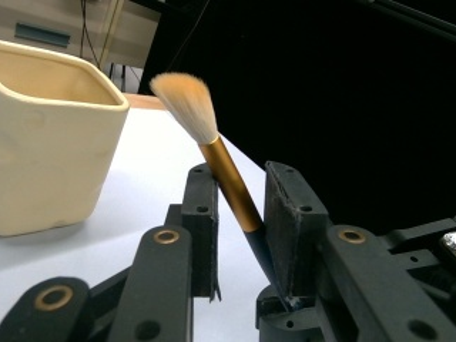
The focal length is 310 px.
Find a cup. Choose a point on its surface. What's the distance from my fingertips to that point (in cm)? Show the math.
Where the fingertips would meet: at (236, 191), depth ≈ 11.4 cm
Cup: at (46, 109), depth ≈ 16.5 cm
Forward = object depth - fingertip depth = 16.5 - 11.4 = 5.1 cm
Right of the fingertips ≈ -9.7 cm
Down from the fingertips ≈ -4.1 cm
Total distance = √(forward² + right² + down²) = √(5.1² + (-9.7)² + (-4.1)²) = 11.7 cm
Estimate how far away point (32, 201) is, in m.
0.20
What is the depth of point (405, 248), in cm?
16.0
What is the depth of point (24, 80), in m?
0.22
